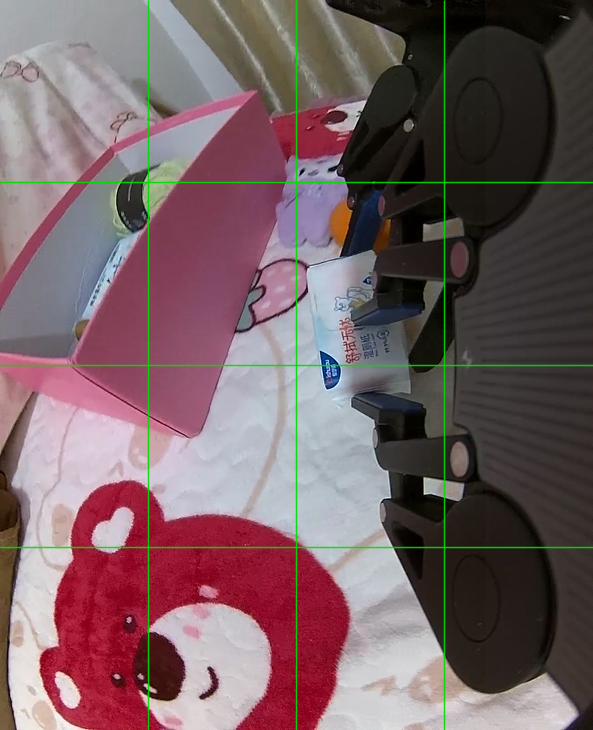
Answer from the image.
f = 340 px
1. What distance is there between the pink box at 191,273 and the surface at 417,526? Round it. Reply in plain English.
roughly 0.17 meters
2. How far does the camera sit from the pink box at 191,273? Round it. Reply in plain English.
About 0.19 meters from the camera.
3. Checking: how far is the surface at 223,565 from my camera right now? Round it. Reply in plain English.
0.16 meters, roughly.
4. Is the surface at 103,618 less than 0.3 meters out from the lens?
Yes.
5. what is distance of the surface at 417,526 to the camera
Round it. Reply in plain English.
Around 0.07 meters.
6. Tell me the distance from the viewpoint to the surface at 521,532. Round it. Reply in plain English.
It's roughly 0.04 meters from the lens.
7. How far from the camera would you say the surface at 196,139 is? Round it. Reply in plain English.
I'd estimate 0.29 meters.
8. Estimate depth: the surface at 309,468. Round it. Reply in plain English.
I'd estimate 0.17 meters.
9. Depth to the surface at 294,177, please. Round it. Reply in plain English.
Maybe 0.27 meters.
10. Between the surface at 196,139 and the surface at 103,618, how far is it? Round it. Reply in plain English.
Looks like 0.43 meters.
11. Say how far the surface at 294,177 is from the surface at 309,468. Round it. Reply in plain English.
It comes to 0.23 meters.
